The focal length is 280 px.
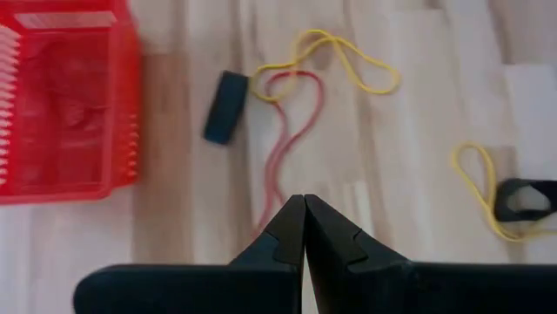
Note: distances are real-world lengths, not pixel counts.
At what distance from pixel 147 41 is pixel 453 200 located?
0.274 m

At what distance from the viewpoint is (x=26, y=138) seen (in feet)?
0.681

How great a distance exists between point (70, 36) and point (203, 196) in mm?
166

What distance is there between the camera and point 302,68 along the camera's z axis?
230mm

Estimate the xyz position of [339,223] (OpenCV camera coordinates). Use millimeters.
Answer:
(17, 18, 79)

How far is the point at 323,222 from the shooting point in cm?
7.9

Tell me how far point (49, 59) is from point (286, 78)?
0.186m

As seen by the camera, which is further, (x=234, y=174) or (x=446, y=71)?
(x=446, y=71)

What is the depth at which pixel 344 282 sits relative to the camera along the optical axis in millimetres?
60

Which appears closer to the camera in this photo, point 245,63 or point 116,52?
point 116,52

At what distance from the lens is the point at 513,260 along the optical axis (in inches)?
8.27

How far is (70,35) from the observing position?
0.221 m

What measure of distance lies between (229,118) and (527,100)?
246 mm

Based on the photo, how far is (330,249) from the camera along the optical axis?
0.069 m

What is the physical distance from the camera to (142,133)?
215 millimetres

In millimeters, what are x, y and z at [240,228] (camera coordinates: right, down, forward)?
(-29, 51, 206)

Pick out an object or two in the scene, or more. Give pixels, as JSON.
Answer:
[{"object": "yellow rubber band", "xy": [349, 64]}, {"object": "reddish-brown rubber band", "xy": [285, 139]}, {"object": "short black rubber band", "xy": [225, 106]}]
